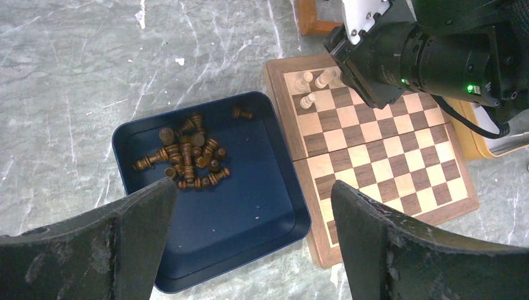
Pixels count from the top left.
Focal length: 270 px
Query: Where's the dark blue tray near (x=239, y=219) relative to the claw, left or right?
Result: left
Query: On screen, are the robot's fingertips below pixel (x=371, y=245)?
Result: no
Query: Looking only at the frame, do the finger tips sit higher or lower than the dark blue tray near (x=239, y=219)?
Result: higher
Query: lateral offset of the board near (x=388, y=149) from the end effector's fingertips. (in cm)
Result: 18.9 right
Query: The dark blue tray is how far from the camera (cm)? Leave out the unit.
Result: 35.1
